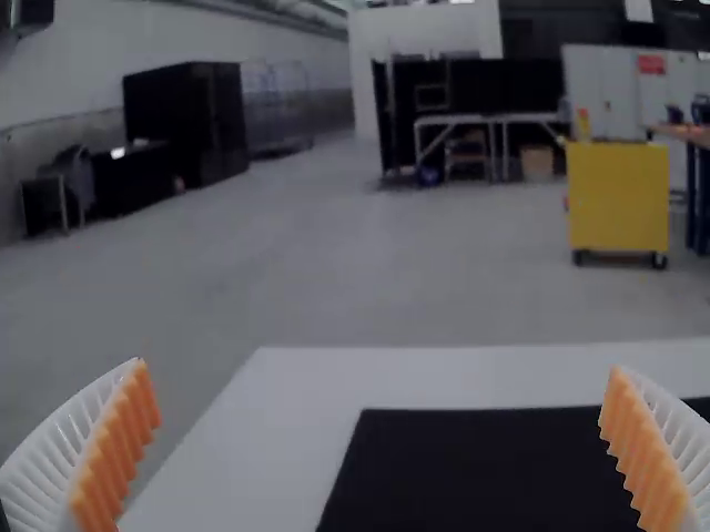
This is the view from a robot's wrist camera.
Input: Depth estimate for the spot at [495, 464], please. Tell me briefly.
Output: 73 cm or so.
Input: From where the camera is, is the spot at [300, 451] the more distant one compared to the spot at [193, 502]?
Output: Yes
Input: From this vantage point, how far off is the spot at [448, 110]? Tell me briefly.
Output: Roughly 582 cm from the viewpoint.
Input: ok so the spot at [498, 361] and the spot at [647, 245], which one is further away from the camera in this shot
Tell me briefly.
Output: The spot at [647, 245], by depth.
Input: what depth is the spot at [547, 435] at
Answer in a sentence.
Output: It's 79 cm away.
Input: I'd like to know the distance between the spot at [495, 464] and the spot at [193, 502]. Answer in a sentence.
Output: That's roughly 39 cm.
